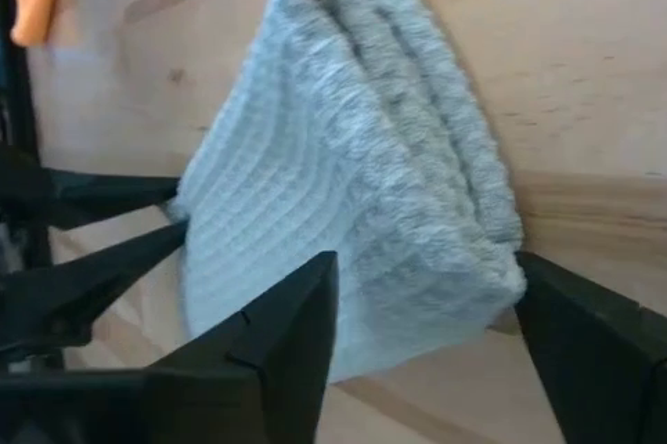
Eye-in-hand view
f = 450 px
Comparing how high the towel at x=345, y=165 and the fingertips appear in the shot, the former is higher.
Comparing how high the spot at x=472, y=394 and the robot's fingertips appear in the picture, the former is lower.
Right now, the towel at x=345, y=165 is 35 mm from the gripper tips.
